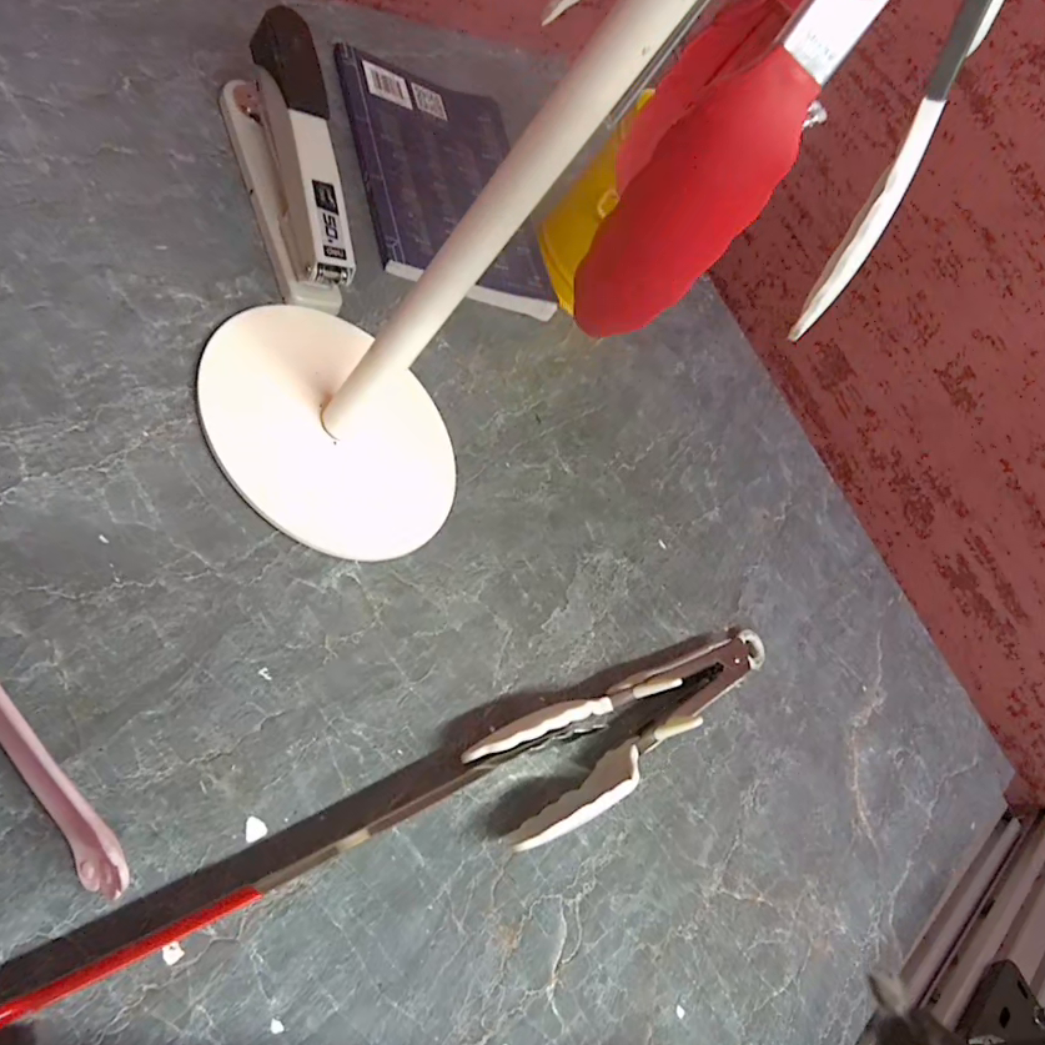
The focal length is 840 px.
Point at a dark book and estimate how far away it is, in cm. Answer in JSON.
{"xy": [435, 139], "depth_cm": 58.3}
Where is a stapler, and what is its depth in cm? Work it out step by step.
Pixel: (276, 107)
Opposite edges: (261, 20), (309, 306)
Size in the image = √((309 - 261)² + (306 - 20)²) = 290 px
True size ≈ 14.5 cm
Depth = focal length · true size / size in the image = 840 · 14.5 / 290 = 42.0 cm
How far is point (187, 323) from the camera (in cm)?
40.2
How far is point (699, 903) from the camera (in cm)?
42.7
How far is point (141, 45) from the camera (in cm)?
46.8
